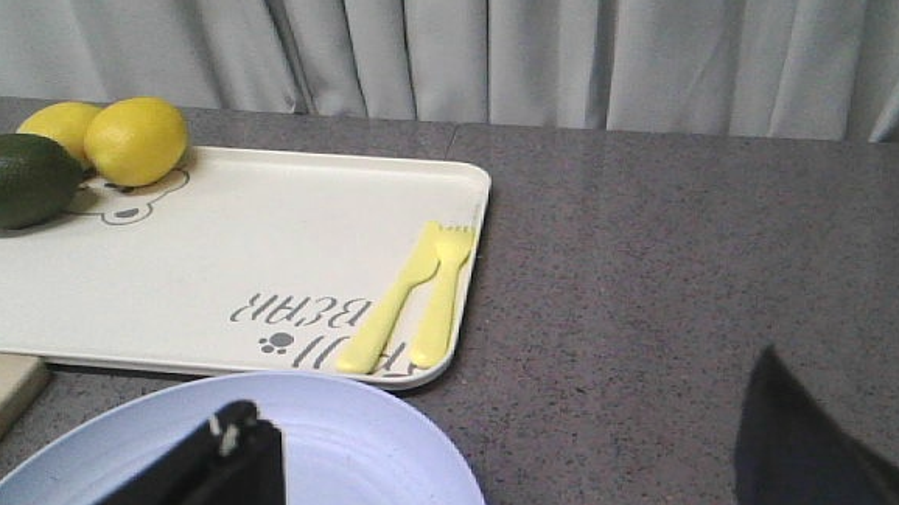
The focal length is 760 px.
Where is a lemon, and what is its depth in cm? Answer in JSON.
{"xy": [139, 134], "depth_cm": 57.7}
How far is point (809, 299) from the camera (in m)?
0.502
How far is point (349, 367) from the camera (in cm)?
43.0
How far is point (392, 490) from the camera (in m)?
0.361
